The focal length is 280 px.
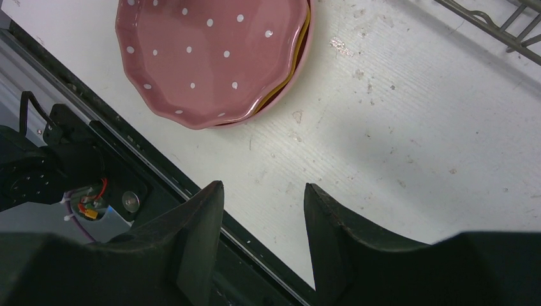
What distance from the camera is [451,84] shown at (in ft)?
0.795

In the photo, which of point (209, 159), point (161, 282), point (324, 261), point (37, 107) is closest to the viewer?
point (161, 282)

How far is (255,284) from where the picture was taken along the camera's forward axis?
34.4cm

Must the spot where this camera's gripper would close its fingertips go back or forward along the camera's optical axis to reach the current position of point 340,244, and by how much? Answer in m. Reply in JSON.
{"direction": "back", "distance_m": 0.074}

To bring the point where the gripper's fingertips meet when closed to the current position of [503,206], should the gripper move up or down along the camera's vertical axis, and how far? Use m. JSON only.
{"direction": "down", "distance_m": 0.030}

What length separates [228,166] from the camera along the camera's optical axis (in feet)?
1.084

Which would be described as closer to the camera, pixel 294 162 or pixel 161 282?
pixel 161 282

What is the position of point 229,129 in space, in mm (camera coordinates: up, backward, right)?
(27, -322, -45)

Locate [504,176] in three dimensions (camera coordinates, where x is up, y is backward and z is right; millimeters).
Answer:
(-21, -239, 207)

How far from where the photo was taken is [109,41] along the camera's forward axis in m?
0.362

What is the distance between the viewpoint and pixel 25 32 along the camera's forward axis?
0.419 m

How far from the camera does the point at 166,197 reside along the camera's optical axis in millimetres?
370

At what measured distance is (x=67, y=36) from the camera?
15.20 inches

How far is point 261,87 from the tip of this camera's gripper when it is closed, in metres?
0.119

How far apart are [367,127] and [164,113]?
0.199 meters

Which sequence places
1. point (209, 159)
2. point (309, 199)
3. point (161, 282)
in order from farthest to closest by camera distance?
point (209, 159) → point (309, 199) → point (161, 282)

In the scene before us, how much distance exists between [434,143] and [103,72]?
1.341ft

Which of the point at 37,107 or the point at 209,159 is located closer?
the point at 209,159

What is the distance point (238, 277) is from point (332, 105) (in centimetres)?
24.1

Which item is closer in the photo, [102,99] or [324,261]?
[324,261]

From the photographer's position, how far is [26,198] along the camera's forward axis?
0.289 metres

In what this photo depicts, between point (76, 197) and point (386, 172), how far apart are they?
43.5cm

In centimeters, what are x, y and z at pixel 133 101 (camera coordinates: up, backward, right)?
(6.7, -36.4, -17.8)

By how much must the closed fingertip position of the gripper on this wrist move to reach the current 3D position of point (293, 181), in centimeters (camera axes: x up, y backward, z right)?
(-1.4, -15.6, 3.1)

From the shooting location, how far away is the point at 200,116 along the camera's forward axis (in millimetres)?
265

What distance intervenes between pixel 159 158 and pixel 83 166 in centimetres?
9.4

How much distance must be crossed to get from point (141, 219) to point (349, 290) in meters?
0.383
